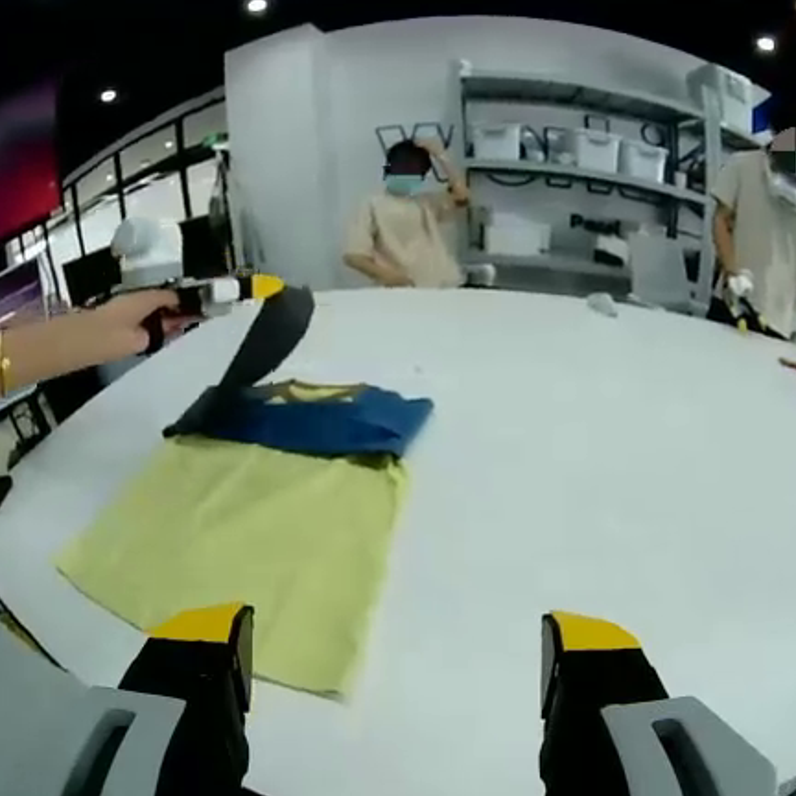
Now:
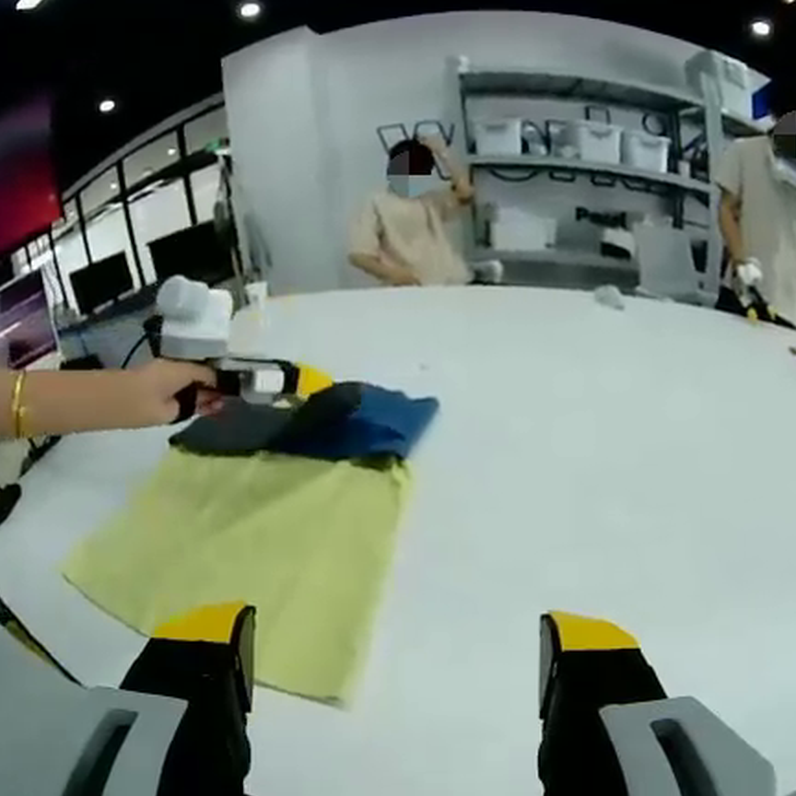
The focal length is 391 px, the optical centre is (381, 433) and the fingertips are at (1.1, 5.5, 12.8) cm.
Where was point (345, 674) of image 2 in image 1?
[345, 667]
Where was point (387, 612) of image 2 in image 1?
[385, 611]
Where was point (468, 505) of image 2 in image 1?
[463, 505]
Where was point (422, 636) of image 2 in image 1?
[420, 632]
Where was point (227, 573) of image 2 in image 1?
[224, 568]
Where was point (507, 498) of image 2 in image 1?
[501, 499]
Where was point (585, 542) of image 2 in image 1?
[578, 546]
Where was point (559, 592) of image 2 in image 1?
[554, 594]
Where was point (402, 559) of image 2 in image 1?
[398, 559]
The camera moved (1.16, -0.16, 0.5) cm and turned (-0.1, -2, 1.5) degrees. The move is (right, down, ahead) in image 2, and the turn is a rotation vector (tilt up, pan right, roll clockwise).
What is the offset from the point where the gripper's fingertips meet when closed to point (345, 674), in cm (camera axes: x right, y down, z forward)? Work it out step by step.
Match in image 1: (345, 667)
Lens distortion: large, but it has little effect on this depth
With the camera's turn undone = (345, 667) rotated by (0.1, 2, -1.5) degrees = (365, 666)
Shift in x = 365 - 345 = 20 px
Pixels from centre = 365 - 381 = -16 px
Depth = (focal length * move right - pixels from centre * move ahead) / shift = (391 * 1.16 - (-16) * 0.5) / 20 = (453.56 - (-8)) / 20 = 461.56 / 20 = 23.1 cm
Right of the camera: about -2.4 cm
Down from the camera: about 16.5 cm
From the fingertips = (right, down, depth) - fingertips = (-2.4, 16.5, 23.1) - (1.1, 5.5, 12.8) = (-3.5, 11.0, 10.3) cm
Would closing now pinch that exact spot? no
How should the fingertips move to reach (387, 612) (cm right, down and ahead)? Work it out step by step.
Match in image 1: (385, 611)
Lens distortion: small
With the camera's turn undone = (385, 611) rotated by (0.1, 2, -1.5) degrees = (403, 610)
Shift in x = 403 - 387 = 16 px
Pixels from centre = 403 - 381 = 22 px
Depth = (focal length * move right - pixels from centre * move ahead) / shift = (391 * 1.16 - 22 * 0.5) / 16 = (453.56 - 11) / 16 = 442.56 / 16 = 27.7 cm
Right of the camera: about 0.5 cm
Down from the camera: about 13.7 cm
From the fingertips = (right, down, depth) - fingertips = (0.5, 13.7, 27.7) - (1.1, 5.5, 12.8) = (-0.6, 8.2, 14.9) cm
Would closing now pinch that exact spot? no
